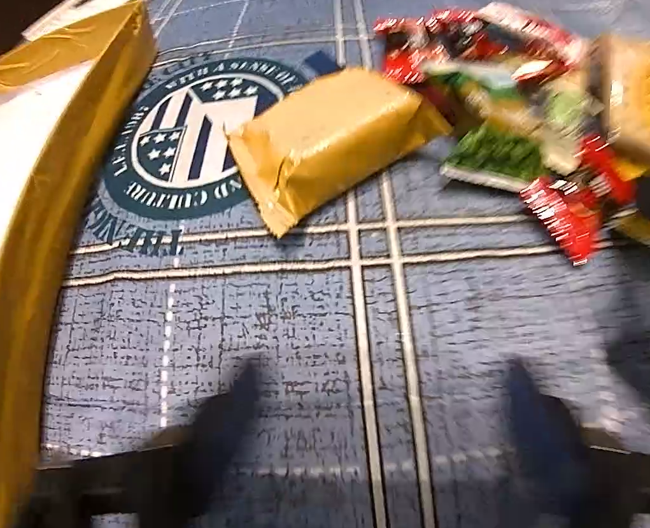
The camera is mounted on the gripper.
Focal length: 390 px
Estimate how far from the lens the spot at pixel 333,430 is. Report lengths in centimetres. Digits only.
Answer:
11.5
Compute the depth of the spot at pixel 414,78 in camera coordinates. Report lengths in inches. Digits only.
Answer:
6.9
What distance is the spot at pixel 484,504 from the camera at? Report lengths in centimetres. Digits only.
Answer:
9.8
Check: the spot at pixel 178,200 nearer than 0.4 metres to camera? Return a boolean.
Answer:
true
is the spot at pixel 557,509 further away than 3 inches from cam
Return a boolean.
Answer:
true
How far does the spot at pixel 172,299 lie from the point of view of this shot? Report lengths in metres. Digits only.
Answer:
0.141
